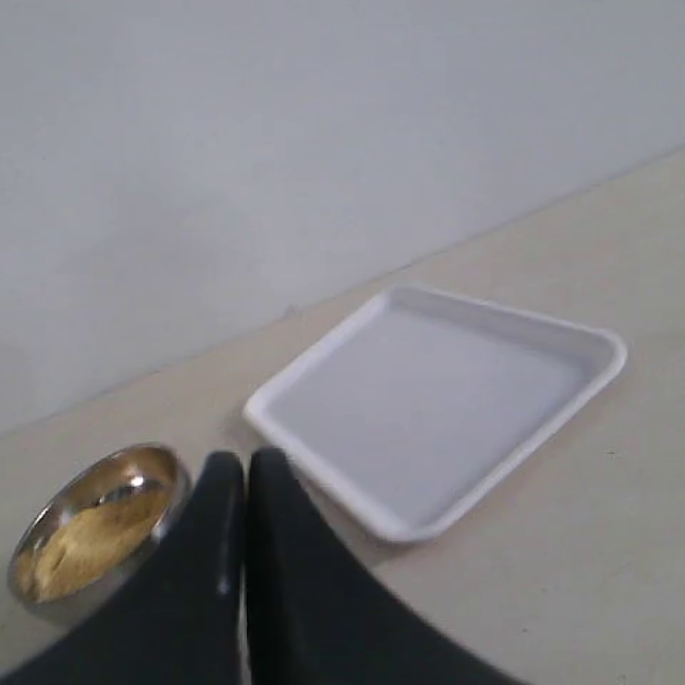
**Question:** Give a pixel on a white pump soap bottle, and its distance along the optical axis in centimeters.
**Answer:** I can't spot any white pump soap bottle.

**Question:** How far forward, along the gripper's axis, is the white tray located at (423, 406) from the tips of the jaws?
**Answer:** 34.1 centimeters

